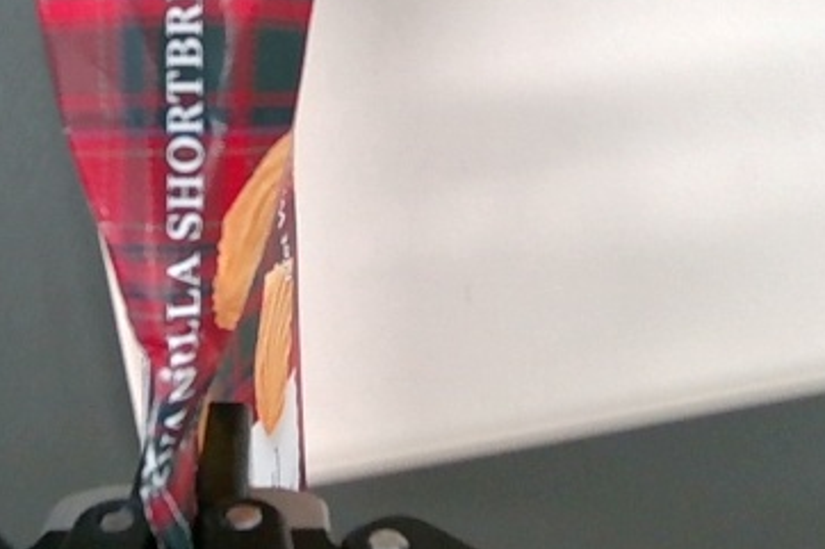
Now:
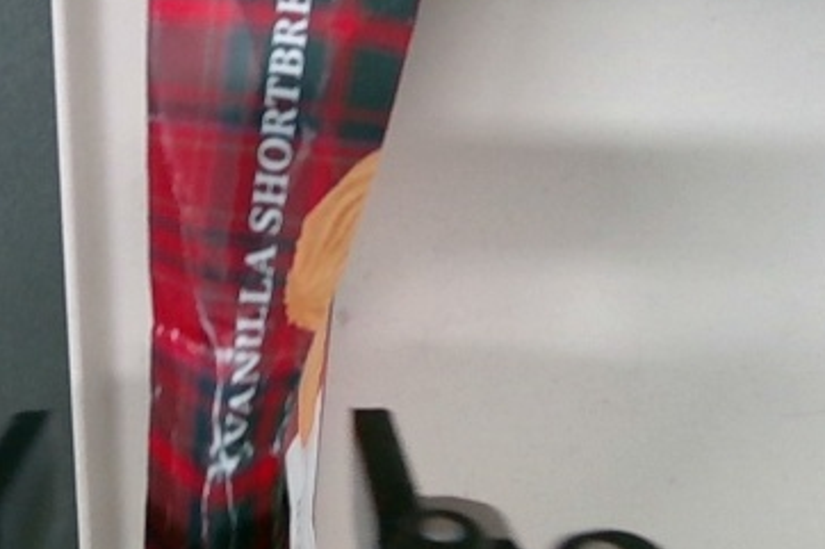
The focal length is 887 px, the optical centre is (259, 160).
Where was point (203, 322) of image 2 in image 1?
moved
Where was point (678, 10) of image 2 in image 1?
out of view
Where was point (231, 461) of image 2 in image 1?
moved
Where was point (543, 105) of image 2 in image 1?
out of view
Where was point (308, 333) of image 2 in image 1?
moved
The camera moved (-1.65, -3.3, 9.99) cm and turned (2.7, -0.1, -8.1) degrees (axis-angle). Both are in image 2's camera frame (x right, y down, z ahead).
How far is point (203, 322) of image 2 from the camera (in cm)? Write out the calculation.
Match in image 1: it moved, so can't triangulate
Estimated depth ≈ 11.7 cm
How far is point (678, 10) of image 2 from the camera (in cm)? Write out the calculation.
Match in image 1: out of view, so can't triangulate
Estimated depth ≈ 22.2 cm
